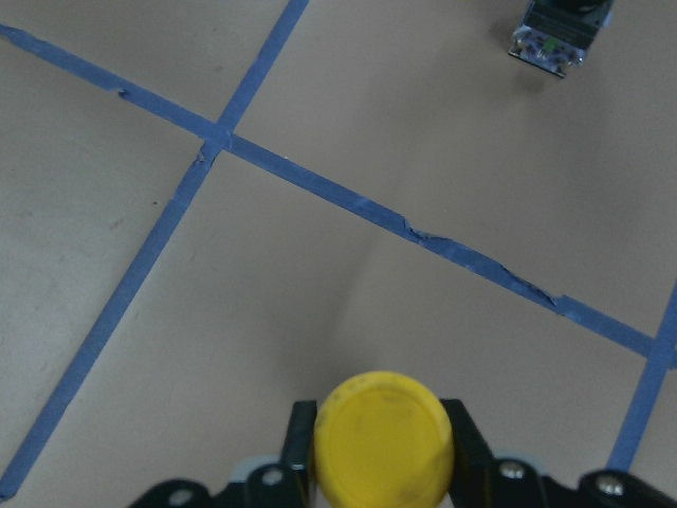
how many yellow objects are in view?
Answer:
There is one yellow object in view.
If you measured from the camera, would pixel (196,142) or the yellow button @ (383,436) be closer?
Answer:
the yellow button @ (383,436)
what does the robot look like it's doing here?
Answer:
Picking up or placing a round object
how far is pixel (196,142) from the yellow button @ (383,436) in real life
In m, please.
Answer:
0.180 metres
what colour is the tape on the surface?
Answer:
The tape is blue.
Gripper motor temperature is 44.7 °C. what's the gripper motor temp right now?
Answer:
44.7 °C
